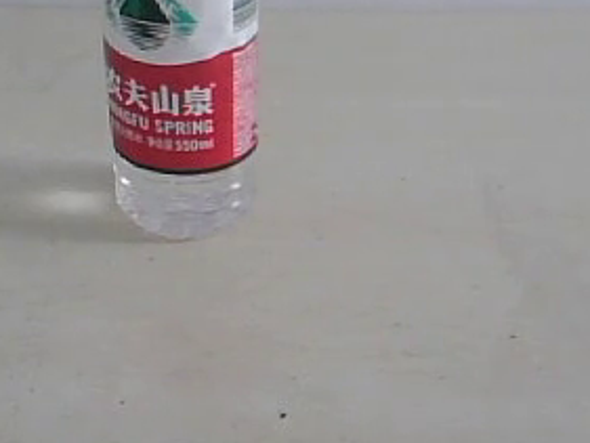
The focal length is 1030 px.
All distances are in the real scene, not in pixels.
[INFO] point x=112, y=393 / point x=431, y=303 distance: 14 centimeters
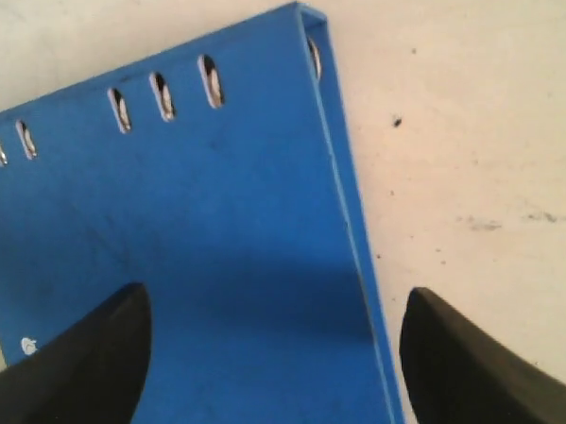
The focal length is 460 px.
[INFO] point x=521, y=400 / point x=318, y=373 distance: 9 centimeters
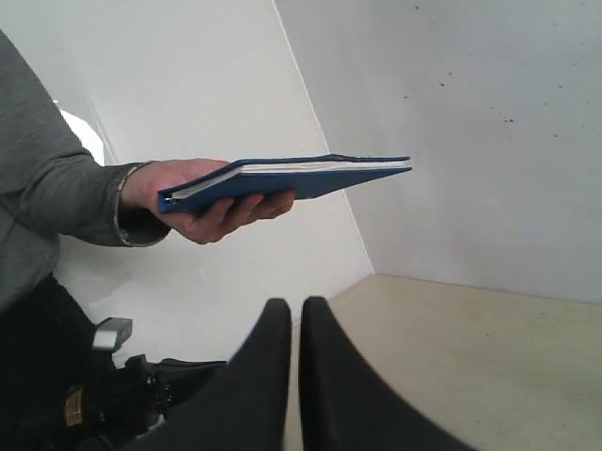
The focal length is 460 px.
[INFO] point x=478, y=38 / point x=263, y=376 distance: 75 centimeters
